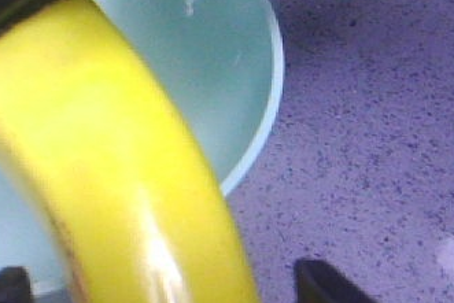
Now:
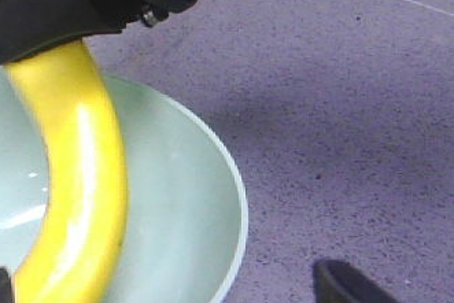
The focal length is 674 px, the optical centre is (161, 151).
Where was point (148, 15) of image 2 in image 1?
moved
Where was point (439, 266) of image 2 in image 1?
out of view
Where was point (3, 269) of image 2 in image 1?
on the gripper
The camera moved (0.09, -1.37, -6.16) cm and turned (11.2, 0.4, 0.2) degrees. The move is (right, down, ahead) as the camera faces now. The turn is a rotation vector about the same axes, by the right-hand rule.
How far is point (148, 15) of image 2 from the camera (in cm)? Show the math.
In image 1: it moved, so can't triangulate
Depth ≈ 27.3 cm
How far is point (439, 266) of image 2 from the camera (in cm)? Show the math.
In image 1: out of view, so can't triangulate
Depth ≈ 40.5 cm
